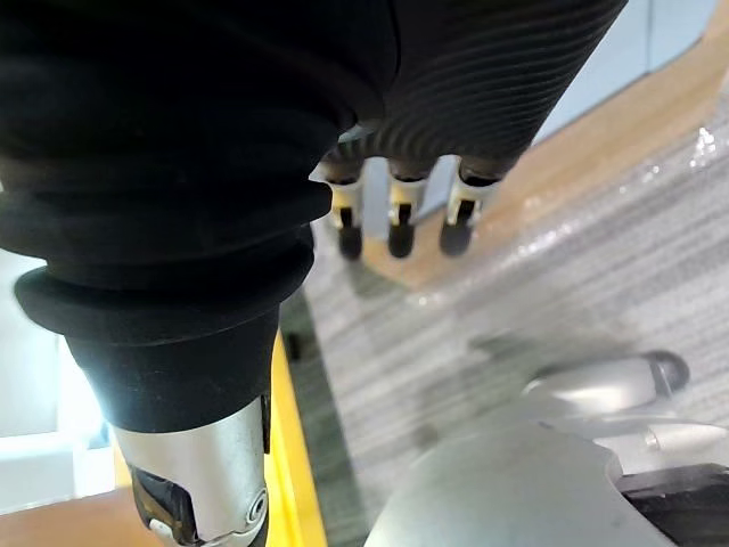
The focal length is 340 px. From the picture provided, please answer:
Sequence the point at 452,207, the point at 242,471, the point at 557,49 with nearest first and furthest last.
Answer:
1. the point at 557,49
2. the point at 242,471
3. the point at 452,207

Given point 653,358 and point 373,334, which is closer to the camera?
point 653,358

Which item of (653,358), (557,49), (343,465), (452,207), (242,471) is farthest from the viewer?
(343,465)

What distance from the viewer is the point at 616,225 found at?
1.727ft

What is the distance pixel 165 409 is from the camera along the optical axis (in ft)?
0.227

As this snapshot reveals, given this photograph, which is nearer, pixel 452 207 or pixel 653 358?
pixel 452 207

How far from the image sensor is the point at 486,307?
602 mm

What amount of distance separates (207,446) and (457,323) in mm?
588

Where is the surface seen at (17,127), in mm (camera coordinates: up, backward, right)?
(20, -41, -41)

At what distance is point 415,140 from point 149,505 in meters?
0.109

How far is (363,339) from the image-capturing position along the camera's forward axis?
0.712 metres

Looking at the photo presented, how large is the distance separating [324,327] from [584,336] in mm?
482

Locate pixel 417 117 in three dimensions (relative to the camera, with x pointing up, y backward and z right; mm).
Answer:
(39, -79, 14)

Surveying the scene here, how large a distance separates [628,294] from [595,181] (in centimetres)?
18.2

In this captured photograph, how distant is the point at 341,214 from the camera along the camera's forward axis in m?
0.151

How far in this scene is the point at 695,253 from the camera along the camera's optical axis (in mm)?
480

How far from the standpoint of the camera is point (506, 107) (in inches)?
3.04

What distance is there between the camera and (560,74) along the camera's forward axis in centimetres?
6.9

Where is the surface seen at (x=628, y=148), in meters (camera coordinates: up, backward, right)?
(0.212, -0.522, 0.414)

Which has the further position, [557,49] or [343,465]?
[343,465]

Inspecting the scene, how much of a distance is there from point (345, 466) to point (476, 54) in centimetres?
75.7

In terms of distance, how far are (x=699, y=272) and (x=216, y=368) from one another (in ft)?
2.134

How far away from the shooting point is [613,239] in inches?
20.77
